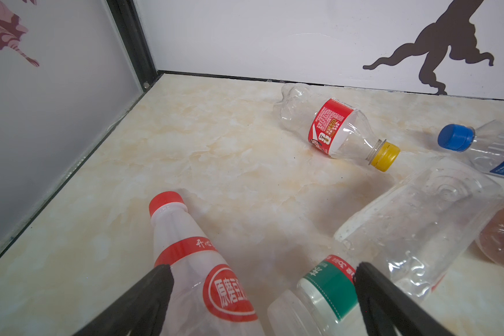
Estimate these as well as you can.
Input: If the green-labelled bottle at (x=320, y=296) were nudged slightly to the right from the camera's view, would the green-labelled bottle at (x=320, y=296) and the red-capped frosted bottle at (x=191, y=270) end up closer together or further apart?
Output: further apart
Input: If you numbered the red-capped frosted bottle at (x=191, y=270) and the green-labelled bottle at (x=320, y=296) from left to right, which would get number 1: the red-capped frosted bottle at (x=191, y=270) or the green-labelled bottle at (x=320, y=296)?
Output: the red-capped frosted bottle
